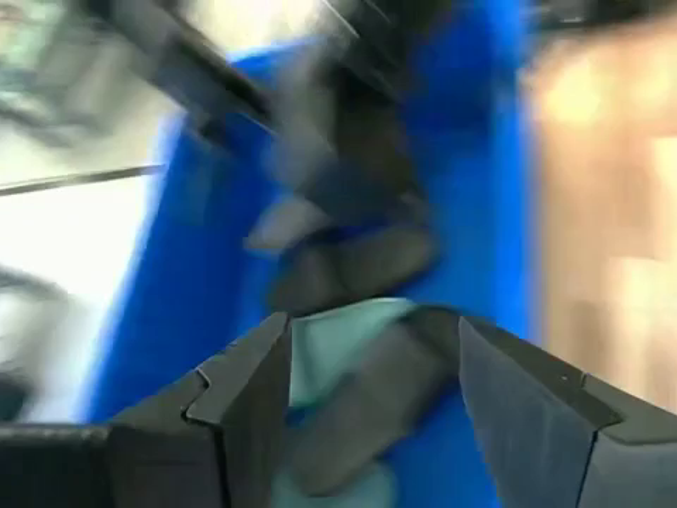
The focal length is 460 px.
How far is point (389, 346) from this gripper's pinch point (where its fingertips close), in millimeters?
362

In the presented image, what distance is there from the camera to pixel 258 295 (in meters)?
0.651

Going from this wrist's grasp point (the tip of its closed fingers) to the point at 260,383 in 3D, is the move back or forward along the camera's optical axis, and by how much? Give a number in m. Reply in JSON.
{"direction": "back", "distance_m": 0.032}

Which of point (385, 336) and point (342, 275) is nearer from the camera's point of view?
point (385, 336)

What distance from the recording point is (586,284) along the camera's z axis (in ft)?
1.606

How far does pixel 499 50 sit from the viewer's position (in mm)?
413

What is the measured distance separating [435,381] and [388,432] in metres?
0.065

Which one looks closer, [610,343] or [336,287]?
[610,343]

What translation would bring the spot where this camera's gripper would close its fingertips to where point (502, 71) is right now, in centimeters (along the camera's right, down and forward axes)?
(13.4, -18.1, 29.1)

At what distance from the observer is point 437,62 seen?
1.743 ft

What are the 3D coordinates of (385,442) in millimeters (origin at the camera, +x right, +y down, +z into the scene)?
(44, 177, 426)

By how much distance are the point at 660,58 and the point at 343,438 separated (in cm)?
57.4

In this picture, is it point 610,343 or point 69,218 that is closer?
point 610,343

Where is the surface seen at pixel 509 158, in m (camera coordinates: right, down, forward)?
(0.135, -0.075, 0.357)

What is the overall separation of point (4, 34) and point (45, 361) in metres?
2.078

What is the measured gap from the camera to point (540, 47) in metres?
0.640

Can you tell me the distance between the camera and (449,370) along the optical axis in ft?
1.408

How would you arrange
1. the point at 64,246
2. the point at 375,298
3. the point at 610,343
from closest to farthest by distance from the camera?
the point at 610,343 → the point at 375,298 → the point at 64,246

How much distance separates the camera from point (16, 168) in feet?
12.922

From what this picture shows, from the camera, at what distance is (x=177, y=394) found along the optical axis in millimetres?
68

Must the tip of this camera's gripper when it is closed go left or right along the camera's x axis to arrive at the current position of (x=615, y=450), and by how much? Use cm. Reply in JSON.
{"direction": "right", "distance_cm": 2.2}

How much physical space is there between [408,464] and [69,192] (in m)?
3.595

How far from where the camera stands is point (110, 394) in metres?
0.467

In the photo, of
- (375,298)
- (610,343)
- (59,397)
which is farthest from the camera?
(59,397)

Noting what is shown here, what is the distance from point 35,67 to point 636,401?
3.860 metres

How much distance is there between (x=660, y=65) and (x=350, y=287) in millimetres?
457

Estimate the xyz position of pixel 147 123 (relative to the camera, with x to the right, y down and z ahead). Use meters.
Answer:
(-1.322, -0.903, 3.163)
